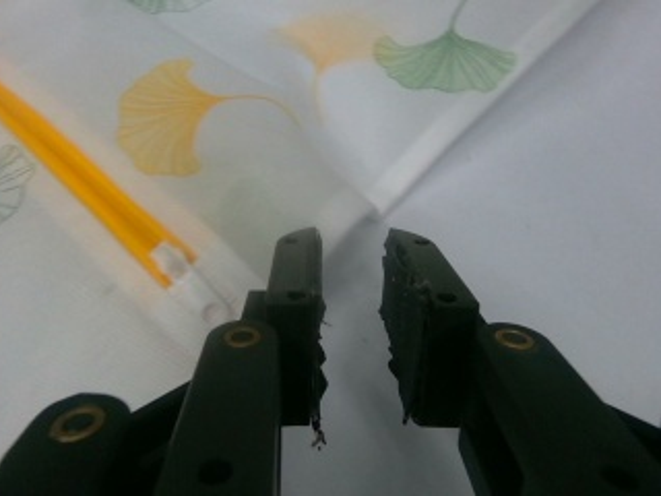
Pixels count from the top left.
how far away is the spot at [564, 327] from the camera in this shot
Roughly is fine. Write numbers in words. fifteen centimetres
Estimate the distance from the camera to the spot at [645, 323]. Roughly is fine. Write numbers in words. fifteen centimetres
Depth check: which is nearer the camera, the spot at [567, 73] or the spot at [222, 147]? the spot at [222, 147]
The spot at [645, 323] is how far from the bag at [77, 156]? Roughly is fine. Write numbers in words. twenty centimetres
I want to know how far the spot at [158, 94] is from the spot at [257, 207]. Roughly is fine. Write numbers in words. seven centimetres
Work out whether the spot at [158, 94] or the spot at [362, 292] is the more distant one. the spot at [158, 94]
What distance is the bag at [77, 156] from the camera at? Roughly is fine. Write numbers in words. fifteen centimetres
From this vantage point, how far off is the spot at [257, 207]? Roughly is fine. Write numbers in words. fifteen centimetres
